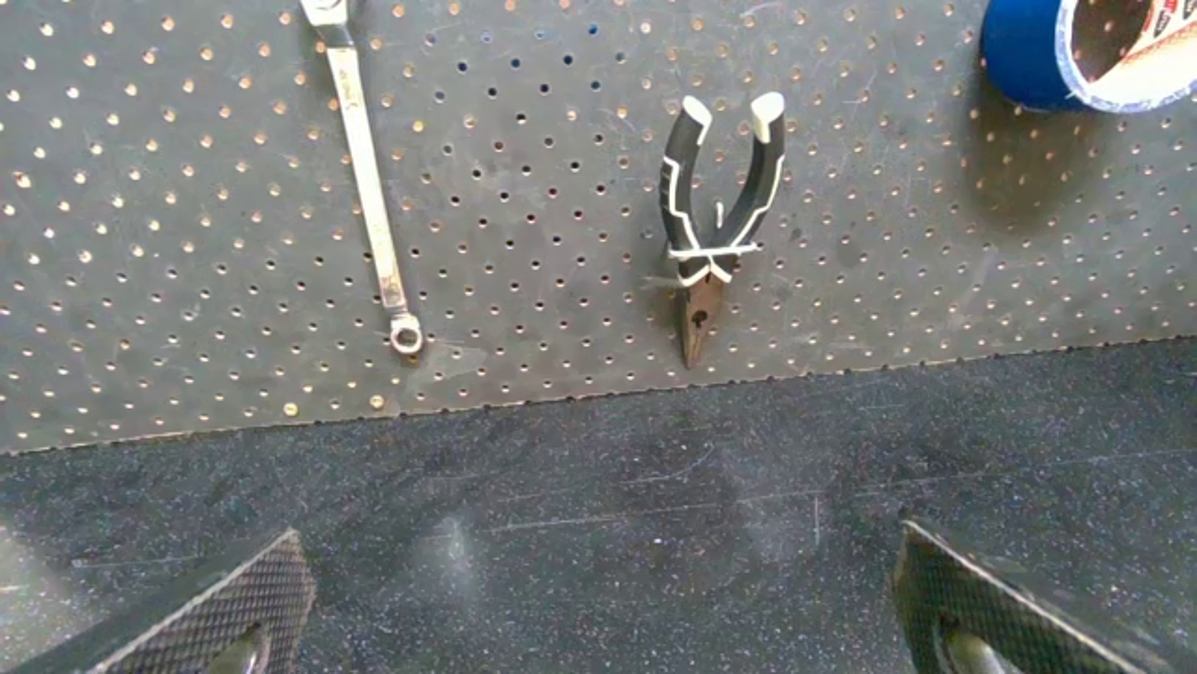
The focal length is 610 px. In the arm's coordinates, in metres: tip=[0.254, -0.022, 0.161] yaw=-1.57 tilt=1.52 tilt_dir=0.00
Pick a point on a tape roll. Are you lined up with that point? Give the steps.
Tape roll: pixel (1096, 45)
Spot straight below the gripper: below the picture
Gap right in the picture ≈ 0.247 m
Gap up in the picture ≈ 0.294 m
Picture right, in the arm's axes = (cos(yaw), sin(yaw)) = (cos(-1.57), sin(-1.57)) = (0.001, -1.000)
Picture up, in the arm's axes = (-sin(yaw), cos(yaw)) = (1.000, 0.001)
Move = gap right × picture right + gap up × picture up = 0.247 × (0.001, -1.000) + 0.294 × (1.000, 0.001) = (0.294, -0.247) m
New position = tip + move = (0.254, -0.022) + (0.294, -0.247) = (0.548, -0.269) m
Length of the move = √(0.294² + (-0.247)²) = 0.384 m
Lined up (within 0.02 m)? 0.384 ≥ 0.02, so no
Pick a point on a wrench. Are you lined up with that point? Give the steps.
Wrench: pixel (365, 169)
Spot straight below the gripper: below the picture
Gap right in the picture ≈ -0.125 m
Gap up in the picture ≈ 0.233 m
Picture right, in the arm's axes = (cos(yaw), sin(yaw)) = (cos(-1.57), sin(-1.57)) = (0.001, -1.000)
Picture up, in the arm's axes = (-sin(yaw), cos(yaw)) = (1.000, 0.001)
Move = gap right × picture right + gap up × picture up = -0.125 × (0.001, -1.000) + 0.233 × (1.000, 0.001) = (0.233, 0.125) m
New position = tip + move = (0.254, -0.022) + (0.233, 0.125) = (0.487, 0.103) m
Length of the move = √(0.233² + 0.125²) = 0.264 m
Lined up (within 0.02 m)? 0.264 ≥ 0.02, so no
